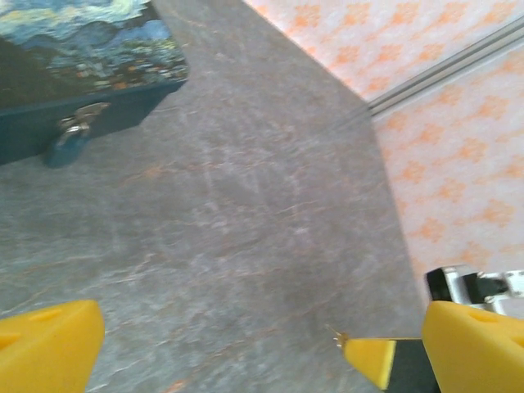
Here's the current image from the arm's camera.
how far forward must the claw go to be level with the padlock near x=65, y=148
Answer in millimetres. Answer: About 130 mm along the axis.
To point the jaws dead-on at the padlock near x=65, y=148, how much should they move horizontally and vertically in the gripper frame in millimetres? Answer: That's 128 mm to the left and 10 mm up.
